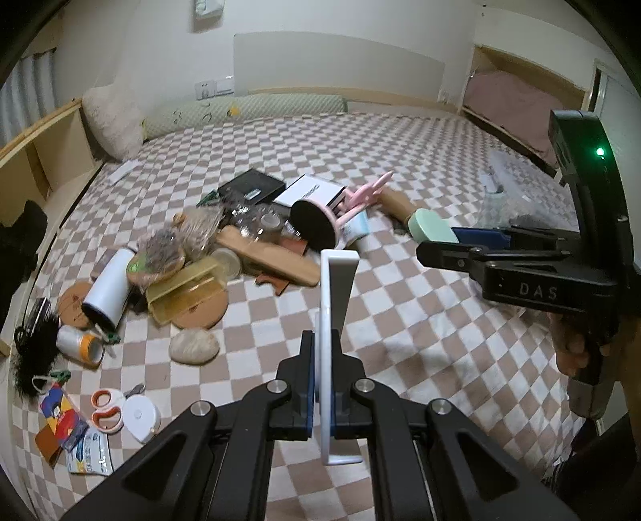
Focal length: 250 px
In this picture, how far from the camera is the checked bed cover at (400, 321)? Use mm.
325mm
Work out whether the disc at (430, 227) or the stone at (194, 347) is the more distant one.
The stone
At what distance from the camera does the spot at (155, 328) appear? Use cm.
29.3cm
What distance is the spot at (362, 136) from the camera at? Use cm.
77.6cm
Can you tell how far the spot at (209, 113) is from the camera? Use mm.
765mm
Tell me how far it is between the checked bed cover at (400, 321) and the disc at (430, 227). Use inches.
7.2in
